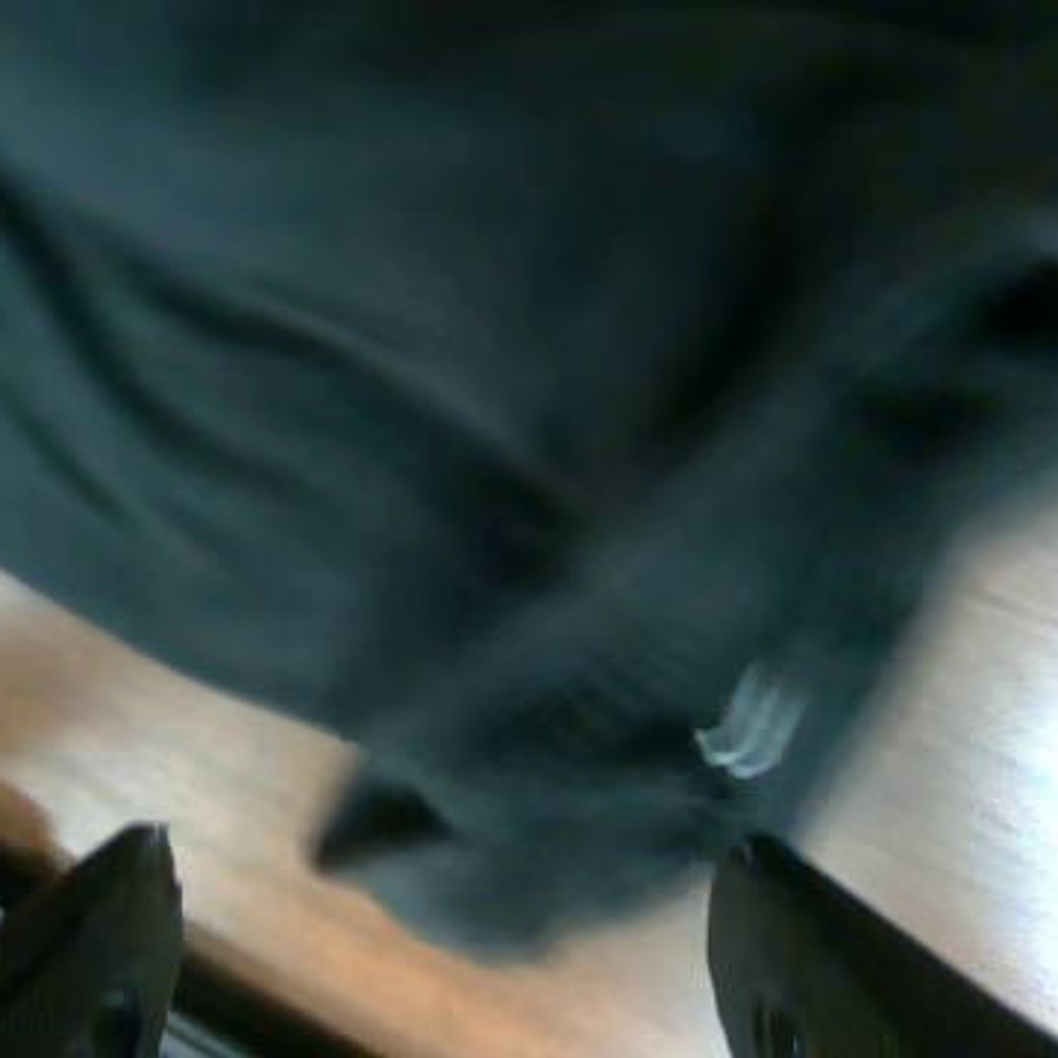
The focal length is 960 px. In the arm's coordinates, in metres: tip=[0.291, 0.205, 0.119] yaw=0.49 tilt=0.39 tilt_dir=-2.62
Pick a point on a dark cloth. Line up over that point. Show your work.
Dark cloth: at (527, 327)
Going straight down, the gripper lands at: (674, 458)
Gap right in the picture ≈ -0.034 m
Gap up in the picture ≈ 0.023 m
Picture right, in the arm's axes = (cos(yaw), sin(yaw)) = (cos(0.49), sin(0.49)) = (0.882, 0.471)
Picture up, in the arm's axes = (-sin(yaw), cos(yaw)) = (-0.471, 0.882)
Move = gap right × picture right + gap up × picture up = -0.034 × (0.882, 0.471) + 0.023 × (-0.471, 0.882) = (-0.041, 0.004) m
Goal = tip + move = (0.291, 0.205) + (-0.041, 0.004) = (0.250, 0.209) m
Distance to move = √((-0.041)² + 0.004²) = 0.041 m
Already lined up (within 0.02 m)? 0.041 ≥ 0.02, so no
